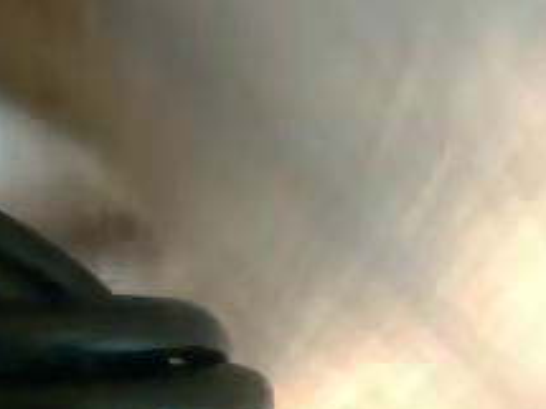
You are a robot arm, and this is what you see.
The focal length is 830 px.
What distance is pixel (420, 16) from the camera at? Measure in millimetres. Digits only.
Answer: 86
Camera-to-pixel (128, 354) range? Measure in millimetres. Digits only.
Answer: 77
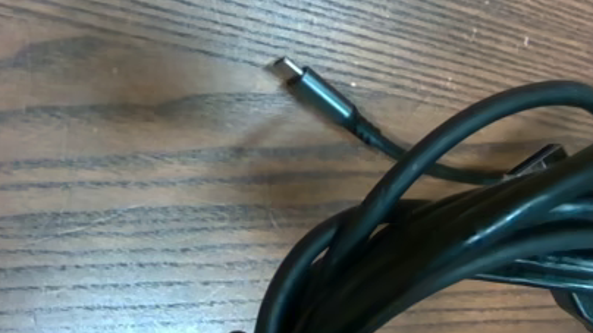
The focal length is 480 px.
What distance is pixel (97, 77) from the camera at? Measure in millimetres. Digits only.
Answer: 146
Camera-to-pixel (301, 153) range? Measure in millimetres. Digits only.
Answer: 166
